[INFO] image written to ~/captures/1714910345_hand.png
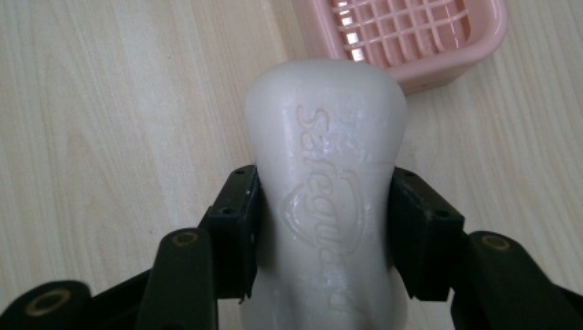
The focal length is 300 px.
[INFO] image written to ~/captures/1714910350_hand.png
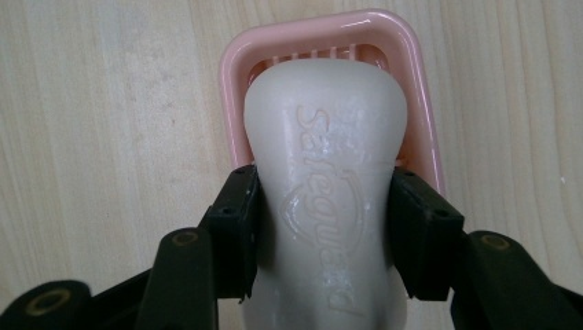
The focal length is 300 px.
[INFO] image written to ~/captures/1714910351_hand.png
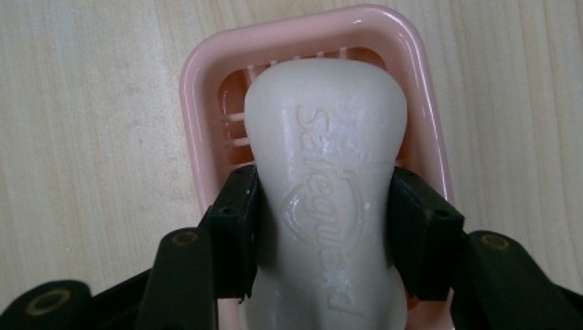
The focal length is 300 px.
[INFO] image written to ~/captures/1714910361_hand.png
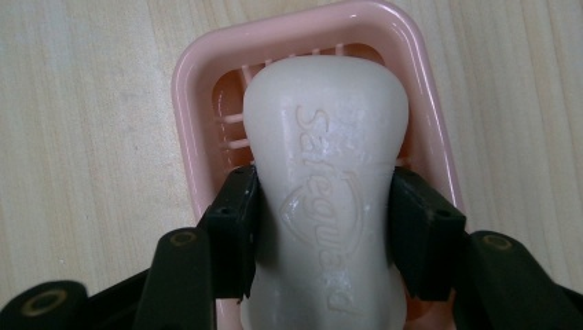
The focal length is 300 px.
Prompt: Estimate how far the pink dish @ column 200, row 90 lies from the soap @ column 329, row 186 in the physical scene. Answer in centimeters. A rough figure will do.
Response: 5 centimeters

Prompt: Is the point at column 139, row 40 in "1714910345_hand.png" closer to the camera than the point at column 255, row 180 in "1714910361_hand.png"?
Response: no

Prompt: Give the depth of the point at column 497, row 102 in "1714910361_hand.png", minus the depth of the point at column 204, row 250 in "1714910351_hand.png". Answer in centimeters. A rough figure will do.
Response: 6 centimeters

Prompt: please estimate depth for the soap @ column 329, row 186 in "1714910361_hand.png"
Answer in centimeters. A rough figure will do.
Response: 7 centimeters

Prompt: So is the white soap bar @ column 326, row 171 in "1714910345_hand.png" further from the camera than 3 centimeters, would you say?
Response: yes

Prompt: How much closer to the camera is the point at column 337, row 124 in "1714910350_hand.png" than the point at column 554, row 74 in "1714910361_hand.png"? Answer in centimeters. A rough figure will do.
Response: 5 centimeters

